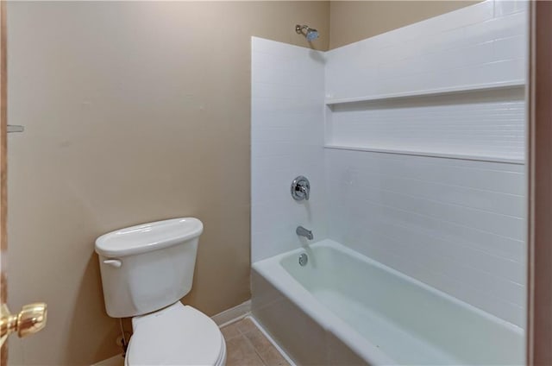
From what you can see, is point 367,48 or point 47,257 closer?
point 47,257

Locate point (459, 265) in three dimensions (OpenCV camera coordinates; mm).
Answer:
(960, 431, 1553)

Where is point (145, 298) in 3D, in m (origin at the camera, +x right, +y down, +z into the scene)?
(-0.61, 0.54, 1.39)

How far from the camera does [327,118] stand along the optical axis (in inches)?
87.3

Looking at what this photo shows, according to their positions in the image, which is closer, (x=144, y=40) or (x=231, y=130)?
(x=144, y=40)

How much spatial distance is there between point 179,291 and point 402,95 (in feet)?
5.33

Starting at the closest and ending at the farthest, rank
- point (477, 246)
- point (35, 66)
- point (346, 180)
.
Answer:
1. point (35, 66)
2. point (477, 246)
3. point (346, 180)

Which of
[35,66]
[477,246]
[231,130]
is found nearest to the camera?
[35,66]

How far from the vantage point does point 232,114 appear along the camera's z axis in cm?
179

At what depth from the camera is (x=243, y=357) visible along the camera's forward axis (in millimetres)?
1650

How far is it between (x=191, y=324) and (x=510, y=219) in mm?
1507

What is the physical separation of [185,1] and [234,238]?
137 cm

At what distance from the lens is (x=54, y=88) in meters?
1.28

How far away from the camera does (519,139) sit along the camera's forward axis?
4.34ft

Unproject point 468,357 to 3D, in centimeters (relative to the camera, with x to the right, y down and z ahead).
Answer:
(96, 87, 147)

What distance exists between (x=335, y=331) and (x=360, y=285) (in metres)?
0.77

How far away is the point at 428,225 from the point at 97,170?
1749 millimetres

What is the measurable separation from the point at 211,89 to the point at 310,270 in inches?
55.1

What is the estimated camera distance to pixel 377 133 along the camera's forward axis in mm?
1946

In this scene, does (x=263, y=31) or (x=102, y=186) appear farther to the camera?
(x=263, y=31)

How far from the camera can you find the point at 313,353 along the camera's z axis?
1442 mm

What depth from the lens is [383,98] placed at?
6.02 feet

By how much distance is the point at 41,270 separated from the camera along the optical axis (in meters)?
1.32
